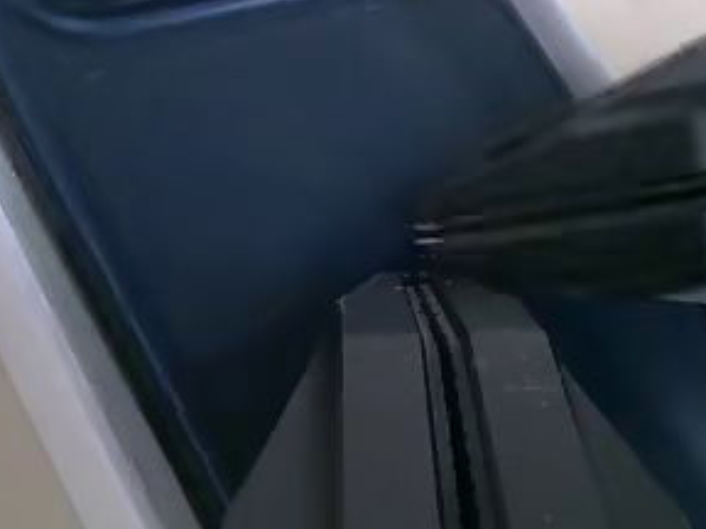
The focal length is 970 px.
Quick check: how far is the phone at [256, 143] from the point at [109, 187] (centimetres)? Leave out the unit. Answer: 1.7
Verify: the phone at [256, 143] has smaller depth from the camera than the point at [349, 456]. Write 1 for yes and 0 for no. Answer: 0
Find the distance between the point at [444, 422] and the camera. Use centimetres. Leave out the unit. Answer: 7.2
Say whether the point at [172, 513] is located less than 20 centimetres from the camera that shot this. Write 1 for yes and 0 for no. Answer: 1
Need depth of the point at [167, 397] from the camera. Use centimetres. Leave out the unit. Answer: 9.4
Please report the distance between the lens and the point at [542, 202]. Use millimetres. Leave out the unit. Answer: 110
